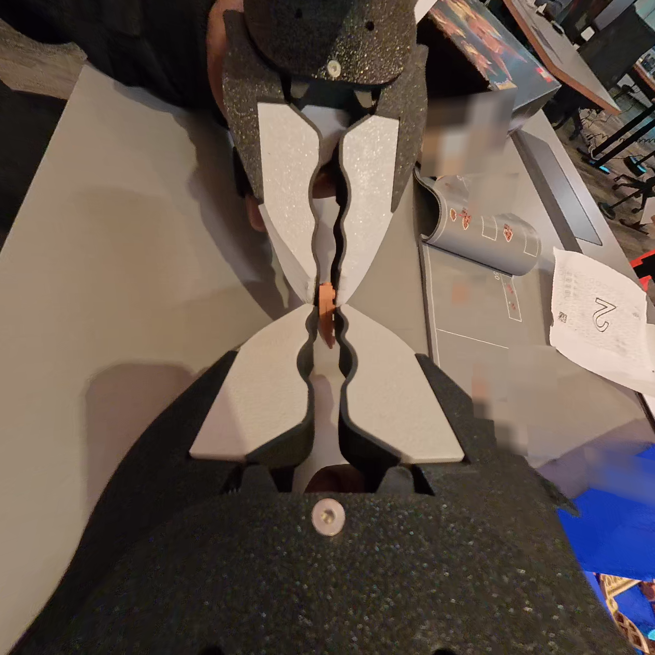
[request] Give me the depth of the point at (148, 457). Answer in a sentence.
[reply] Relative to the camera, the point at (148, 457) sits at a depth of 6.2 cm.
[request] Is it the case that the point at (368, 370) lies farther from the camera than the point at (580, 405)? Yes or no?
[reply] no
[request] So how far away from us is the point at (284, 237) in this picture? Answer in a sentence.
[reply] The point at (284, 237) is at a depth of 13.0 cm.
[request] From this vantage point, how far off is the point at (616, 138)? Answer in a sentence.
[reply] The estimated depth of the point at (616, 138) from the camera is 343.7 cm.
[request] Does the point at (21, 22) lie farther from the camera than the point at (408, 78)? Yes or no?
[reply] yes
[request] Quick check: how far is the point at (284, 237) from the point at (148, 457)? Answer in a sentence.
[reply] The Euclidean distance from the point at (284, 237) to the point at (148, 457) measures 10.0 cm.
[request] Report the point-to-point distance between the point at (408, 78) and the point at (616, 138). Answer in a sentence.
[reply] The point at (408, 78) and the point at (616, 138) are 536.7 cm apart.
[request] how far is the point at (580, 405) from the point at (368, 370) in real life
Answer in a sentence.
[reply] A string stretched from the point at (368, 370) to the point at (580, 405) would measure 31.2 cm.
